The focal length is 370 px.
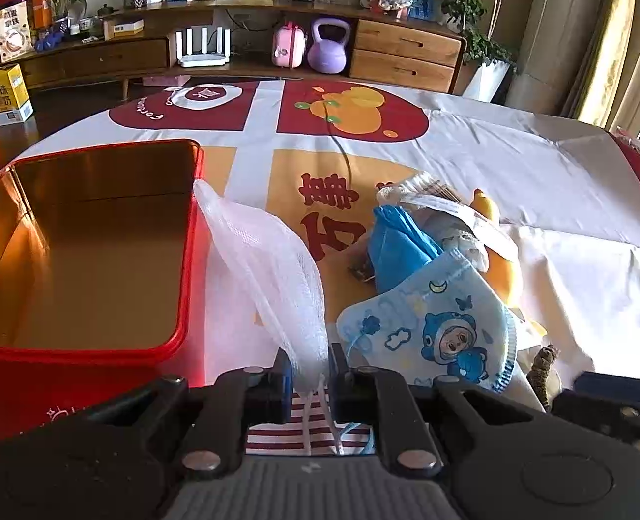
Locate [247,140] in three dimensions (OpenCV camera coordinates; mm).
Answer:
(-81, -133, 392)

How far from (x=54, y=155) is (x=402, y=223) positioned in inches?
11.10

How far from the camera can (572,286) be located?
29.2 centimetres

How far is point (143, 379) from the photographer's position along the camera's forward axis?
0.147 meters

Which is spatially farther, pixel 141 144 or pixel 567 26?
pixel 567 26

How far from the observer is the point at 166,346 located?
0.471 feet

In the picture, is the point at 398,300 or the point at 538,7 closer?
the point at 398,300

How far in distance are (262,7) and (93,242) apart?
157.6 cm

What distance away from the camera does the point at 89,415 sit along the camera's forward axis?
0.064m

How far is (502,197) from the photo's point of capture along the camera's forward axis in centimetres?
38.5

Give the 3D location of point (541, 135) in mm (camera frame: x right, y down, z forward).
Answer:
(413, -232, 566)

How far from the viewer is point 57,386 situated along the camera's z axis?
14.5 cm

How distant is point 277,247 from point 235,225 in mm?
22

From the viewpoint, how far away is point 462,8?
1.414m

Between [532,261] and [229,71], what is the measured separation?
65.17 inches

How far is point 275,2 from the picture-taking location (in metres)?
1.420

